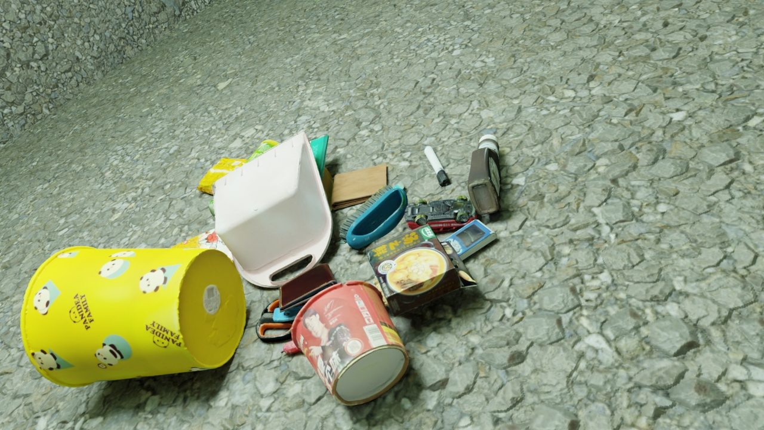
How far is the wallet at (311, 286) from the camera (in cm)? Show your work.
Edges: (279, 301), (332, 272)
Physical size across the view ≈ 9.7 cm
Size in the image = √((332 − 279)² + (301 − 272)²) = 60 px
Focal length ≈ 550 px
Depth = focal length × physical size / size in the image = 550 × 9.7 / 60 = 88.9 cm
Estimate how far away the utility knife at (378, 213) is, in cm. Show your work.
Edges: (343, 242), (404, 187)
Physical size across the view ≈ 15.2 cm
Size in the image = √((404 − 343)² + (242 − 187)²) = 82 px
Depth = focal length × physical size / size in the image = 550 × 15.2 / 82 = 102.0 cm
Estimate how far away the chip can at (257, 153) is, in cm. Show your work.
Edges: (272, 140), (209, 210)
Physical size across the view ≈ 20.8 cm
Size in the image = √((272 − 209)² + (210 − 140)²) = 94 px
Depth = focal length × physical size / size in the image = 550 × 20.8 / 94 = 121.7 cm
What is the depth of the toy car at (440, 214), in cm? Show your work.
Edges: (404, 217), (476, 212)
Physical size across the view ≈ 12.0 cm
Size in the image = √((476 − 404)² + (217 − 212)²) = 72 px
Depth = focal length × physical size / size in the image = 550 × 12.0 / 72 = 91.7 cm
